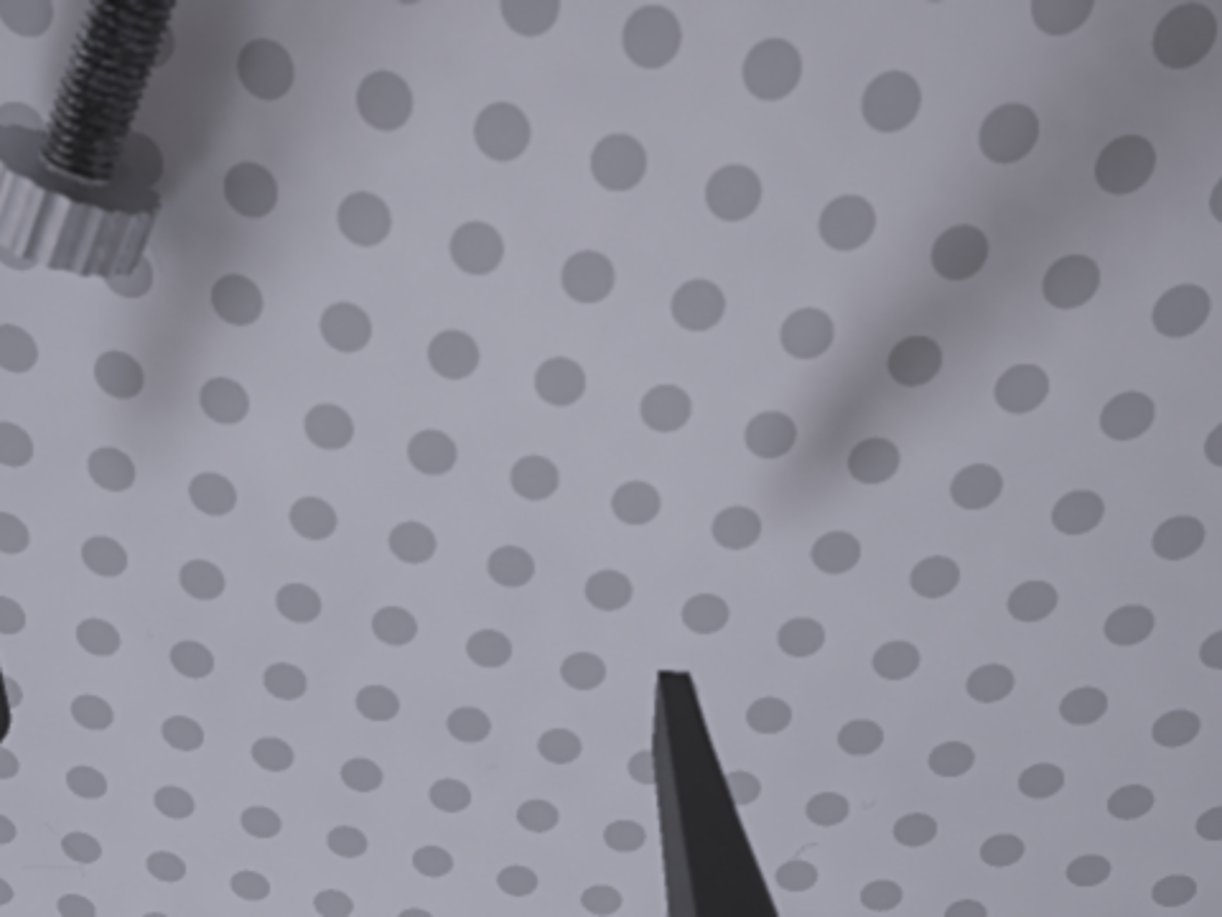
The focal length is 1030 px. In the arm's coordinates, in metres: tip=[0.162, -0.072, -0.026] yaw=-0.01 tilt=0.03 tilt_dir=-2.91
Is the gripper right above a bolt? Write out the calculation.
Bolt: at (75, 171)
Spot straight below the gripper: (360, 617)
Error right in the image: about -0.026 m
Error up in the image: about 0.062 m
Image right, in the arm's axes = (cos(yaw), sin(yaw)) = (cos(-0.01), sin(-0.01)) = (1.000, -0.010)
Image up, in the arm's axes = (-sin(yaw), cos(yaw)) = (0.010, 1.000)
Move = error right * image right + error up * image up = -0.026 * (1.000, -0.010) + 0.062 * (0.010, 1.000) = (-0.025, 0.062) m
New position = tip + move = (0.162, -0.072) + (-0.025, 0.062) = (0.137, -0.010) m
Distance to move = sqrt((-0.025)^2 + 0.062^2) = 0.067 m
Lined up (within 0.02 m)? 0.067 >= 0.02, so no
